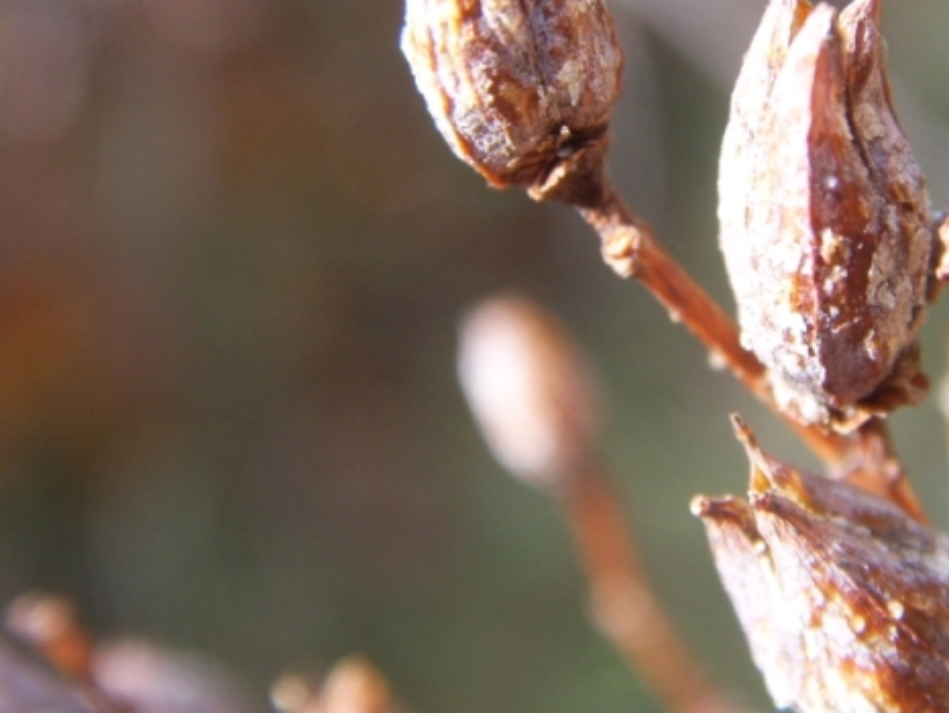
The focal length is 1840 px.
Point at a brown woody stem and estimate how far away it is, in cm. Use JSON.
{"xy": [721, 335], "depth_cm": 3.7}
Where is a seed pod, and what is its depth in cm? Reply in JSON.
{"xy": [823, 206], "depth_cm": 3.3}
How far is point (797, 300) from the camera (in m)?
0.033
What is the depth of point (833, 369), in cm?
3.4
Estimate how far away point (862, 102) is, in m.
0.033
